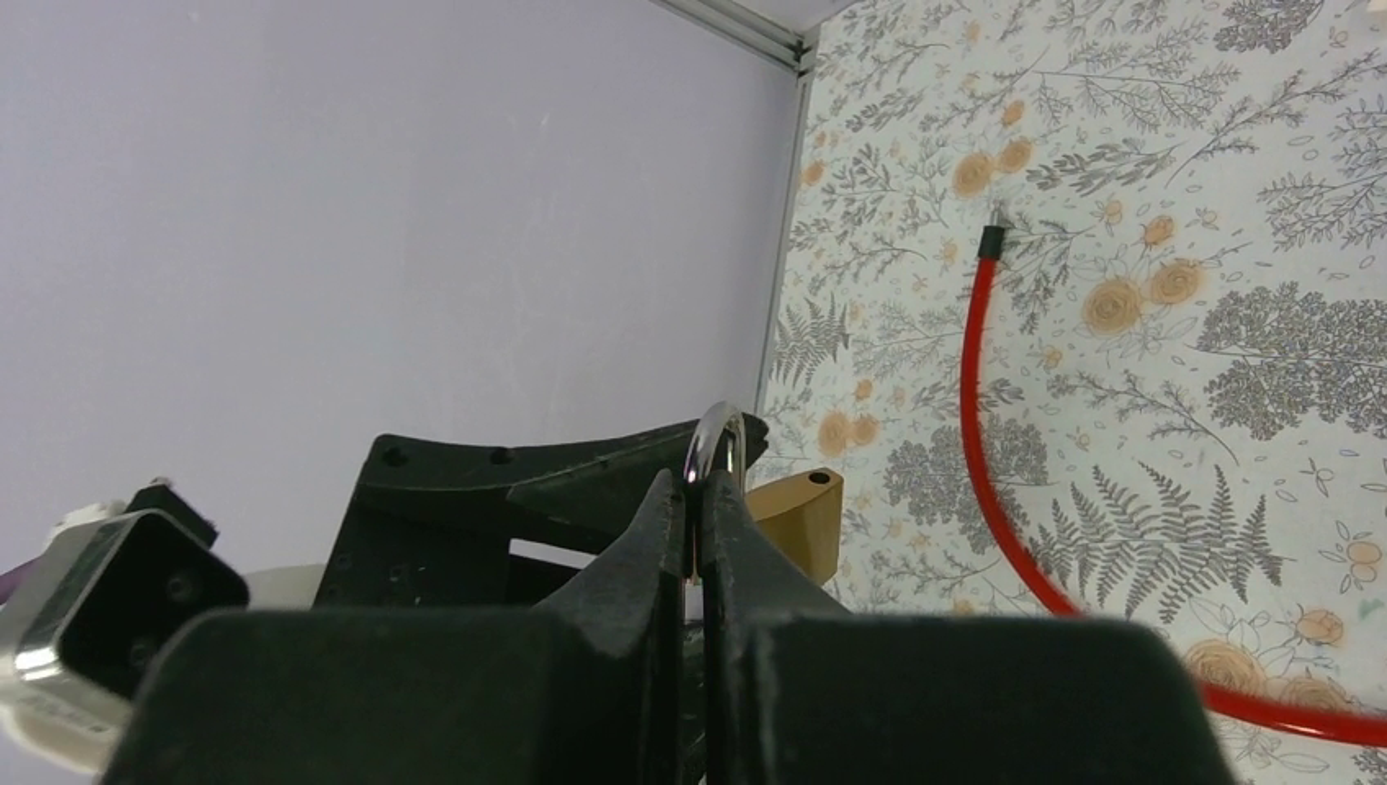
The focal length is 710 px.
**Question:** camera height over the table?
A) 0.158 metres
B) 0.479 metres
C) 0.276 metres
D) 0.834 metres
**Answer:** B

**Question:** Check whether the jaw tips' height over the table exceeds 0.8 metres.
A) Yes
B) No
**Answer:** B

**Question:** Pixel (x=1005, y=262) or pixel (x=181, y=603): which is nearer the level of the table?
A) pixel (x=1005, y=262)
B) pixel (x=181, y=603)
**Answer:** A

